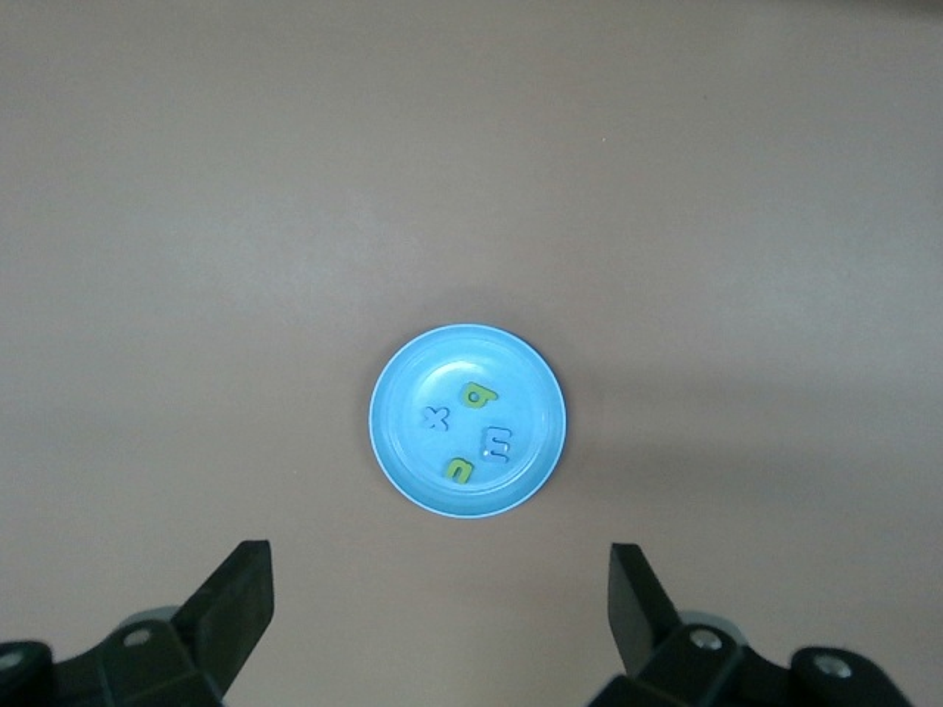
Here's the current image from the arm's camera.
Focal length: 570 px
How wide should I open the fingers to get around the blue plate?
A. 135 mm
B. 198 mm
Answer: B
